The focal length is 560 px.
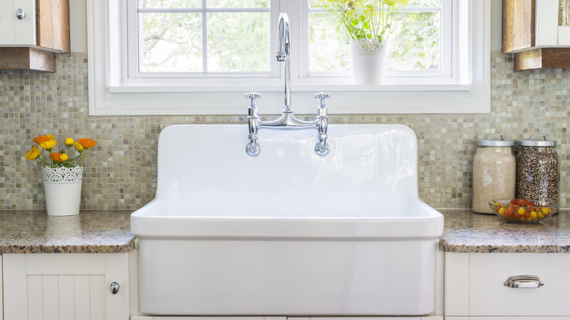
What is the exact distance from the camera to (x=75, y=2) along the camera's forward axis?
197cm

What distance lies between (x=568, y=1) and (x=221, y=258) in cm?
129

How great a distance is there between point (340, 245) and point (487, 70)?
937mm

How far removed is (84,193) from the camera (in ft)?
6.57

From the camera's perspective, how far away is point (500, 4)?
77.1 inches

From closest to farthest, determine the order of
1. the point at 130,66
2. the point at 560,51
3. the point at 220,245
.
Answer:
the point at 220,245 < the point at 560,51 < the point at 130,66

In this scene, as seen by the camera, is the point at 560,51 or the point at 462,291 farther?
the point at 560,51

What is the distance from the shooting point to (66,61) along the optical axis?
198 cm

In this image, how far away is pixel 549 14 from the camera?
5.53 ft

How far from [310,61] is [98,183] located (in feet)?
2.95

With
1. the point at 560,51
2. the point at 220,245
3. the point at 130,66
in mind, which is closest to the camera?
the point at 220,245

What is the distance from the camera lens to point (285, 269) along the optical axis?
4.75 ft

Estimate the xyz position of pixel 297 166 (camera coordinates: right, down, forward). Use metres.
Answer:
(0.04, 0.02, 1.89)

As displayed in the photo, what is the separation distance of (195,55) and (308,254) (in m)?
1.01

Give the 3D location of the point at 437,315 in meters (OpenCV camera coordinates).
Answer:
(0.41, 0.41, 1.48)

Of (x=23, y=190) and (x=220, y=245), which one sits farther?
(x=23, y=190)

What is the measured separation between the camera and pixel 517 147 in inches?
77.7

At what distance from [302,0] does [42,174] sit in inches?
44.9

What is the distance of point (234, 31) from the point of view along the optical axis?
6.89 feet

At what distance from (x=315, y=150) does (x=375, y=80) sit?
348mm

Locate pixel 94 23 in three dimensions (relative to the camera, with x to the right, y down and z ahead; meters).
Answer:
(-0.67, -0.48, 1.96)

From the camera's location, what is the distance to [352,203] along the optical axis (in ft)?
6.15

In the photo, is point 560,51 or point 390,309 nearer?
point 390,309
